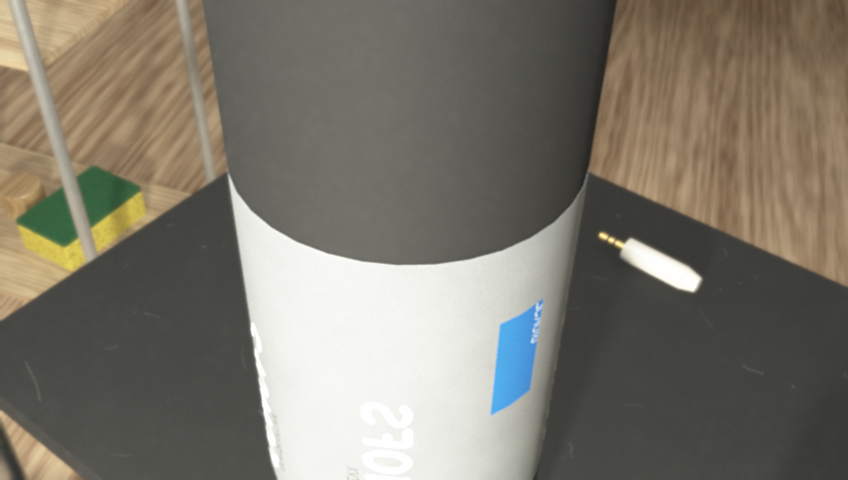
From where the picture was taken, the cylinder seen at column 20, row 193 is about 89cm away.
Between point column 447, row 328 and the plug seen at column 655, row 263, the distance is 22cm.
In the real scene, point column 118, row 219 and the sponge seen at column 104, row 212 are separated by 2cm, point to point.
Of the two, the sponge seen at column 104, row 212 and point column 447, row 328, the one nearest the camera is point column 447, row 328.
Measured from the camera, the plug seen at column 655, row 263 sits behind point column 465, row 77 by 24cm.
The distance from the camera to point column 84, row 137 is 101cm.
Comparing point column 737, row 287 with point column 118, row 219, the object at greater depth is point column 118, row 219.
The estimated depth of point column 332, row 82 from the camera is 17cm.
